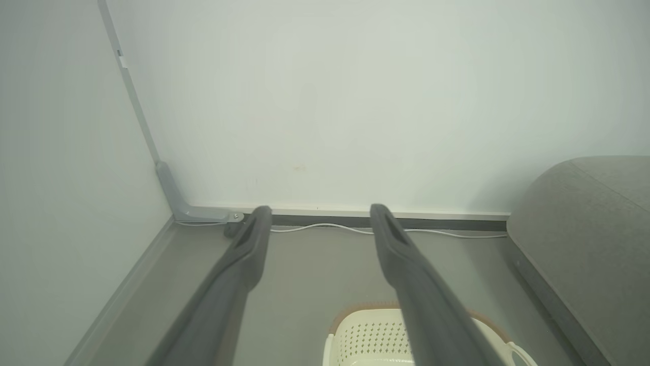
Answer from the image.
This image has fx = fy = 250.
pixel (554,316) distance from viewpoint:
51.3 centimeters.
nearer to lens (pixel (324,66) / pixel (458,195)):
Pixel (324,66).
pixel (573,134) z-depth:
62.4 centimeters.
pixel (549,98) camera range:
57.3 centimeters.
pixel (189,165) or pixel (421,33) in front:
Pixel (421,33).
